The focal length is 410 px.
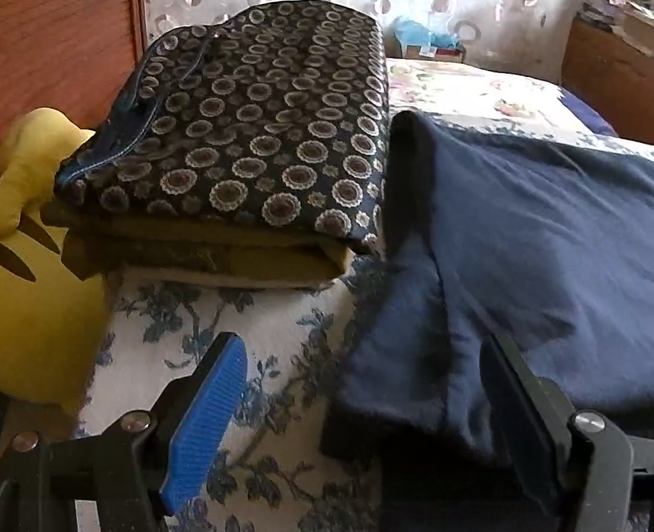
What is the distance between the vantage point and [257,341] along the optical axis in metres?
0.185

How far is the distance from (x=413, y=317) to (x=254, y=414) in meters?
0.080

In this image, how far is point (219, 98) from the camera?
0.220m

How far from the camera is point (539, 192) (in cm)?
25.7

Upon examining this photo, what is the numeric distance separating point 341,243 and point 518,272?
0.305ft

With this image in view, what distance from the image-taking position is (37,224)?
37.4cm

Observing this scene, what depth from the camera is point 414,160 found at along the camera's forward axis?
27.3 centimetres

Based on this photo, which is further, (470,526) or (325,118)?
(325,118)

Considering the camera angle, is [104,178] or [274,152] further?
[274,152]

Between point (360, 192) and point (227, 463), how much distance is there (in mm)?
129

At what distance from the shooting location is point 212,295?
20.2cm

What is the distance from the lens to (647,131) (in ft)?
4.317

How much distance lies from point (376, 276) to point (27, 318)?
333 millimetres

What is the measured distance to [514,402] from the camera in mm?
83

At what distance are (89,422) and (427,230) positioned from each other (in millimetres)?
192

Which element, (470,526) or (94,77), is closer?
(470,526)

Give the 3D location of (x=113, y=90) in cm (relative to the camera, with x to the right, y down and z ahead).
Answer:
(-56.0, -43.5, 89.7)

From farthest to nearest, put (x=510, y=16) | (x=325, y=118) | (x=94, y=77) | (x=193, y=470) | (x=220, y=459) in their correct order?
(x=510, y=16), (x=94, y=77), (x=325, y=118), (x=220, y=459), (x=193, y=470)

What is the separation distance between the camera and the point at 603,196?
0.275 metres

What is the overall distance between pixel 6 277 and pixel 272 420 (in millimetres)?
333

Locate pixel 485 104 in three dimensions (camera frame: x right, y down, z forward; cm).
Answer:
(46.7, -47.9, 110.1)

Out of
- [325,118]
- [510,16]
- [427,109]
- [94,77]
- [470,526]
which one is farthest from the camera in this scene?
[510,16]

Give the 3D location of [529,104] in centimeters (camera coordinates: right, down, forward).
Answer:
(64.3, -51.0, 113.8)
